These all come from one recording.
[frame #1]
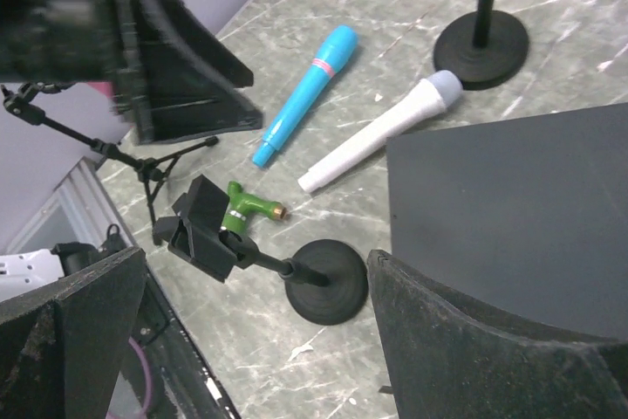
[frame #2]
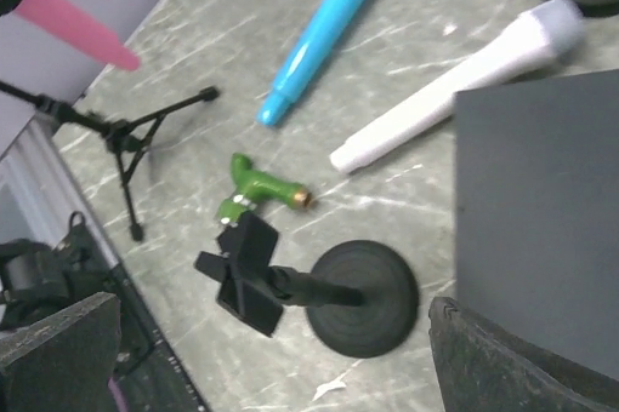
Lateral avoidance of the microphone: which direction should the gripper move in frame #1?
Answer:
Left
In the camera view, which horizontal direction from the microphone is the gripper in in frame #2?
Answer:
Left
